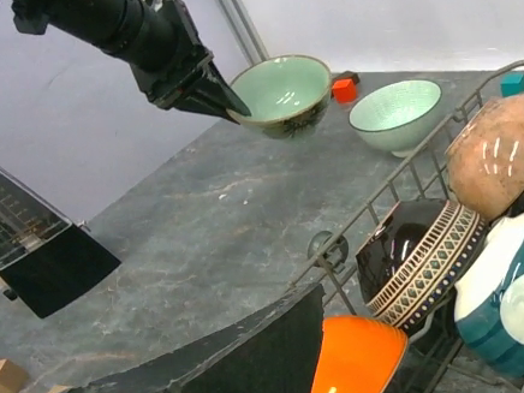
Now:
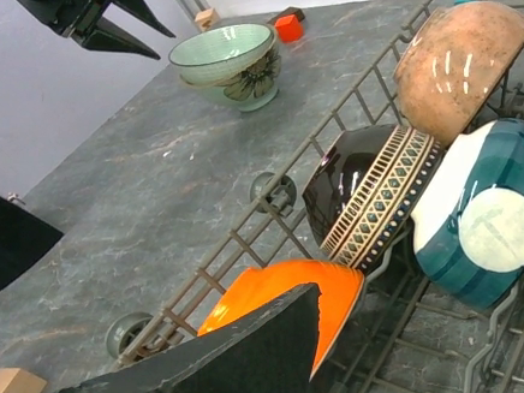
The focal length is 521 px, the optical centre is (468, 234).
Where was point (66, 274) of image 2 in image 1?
[120, 301]
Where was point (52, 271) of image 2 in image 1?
[108, 296]
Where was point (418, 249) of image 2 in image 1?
[460, 317]
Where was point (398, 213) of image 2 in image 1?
[443, 282]
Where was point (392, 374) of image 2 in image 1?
out of view
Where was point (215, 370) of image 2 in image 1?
on the gripper
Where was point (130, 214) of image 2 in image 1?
[184, 250]
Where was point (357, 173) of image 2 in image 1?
[408, 242]
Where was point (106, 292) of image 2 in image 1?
[156, 322]
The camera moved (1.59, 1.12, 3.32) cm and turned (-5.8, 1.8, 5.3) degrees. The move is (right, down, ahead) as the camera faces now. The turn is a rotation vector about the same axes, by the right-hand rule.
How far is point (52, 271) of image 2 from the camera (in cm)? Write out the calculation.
Match in image 1: (108, 296)
Lens distortion: too large to triangulate
Estimated depth ≈ 51.1 cm
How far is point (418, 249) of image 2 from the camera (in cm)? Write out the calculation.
Match in image 1: (460, 317)
Lens distortion: small
Corrected for the turn = (460, 317) rotated by (5.8, -1.8, -5.3) degrees = (449, 265)
Disparity in x = 449 - 418 = 31 px
Pixels from centre = 449 - 468 = -19 px
Depth = (focal length * move right - pixels from centre * move ahead) / disparity = (521 * 1.59 - (-19) * 3.32) / 31 = (828.39 - (-63.08)) / 31 = 891.47 / 31 = 28.8 cm
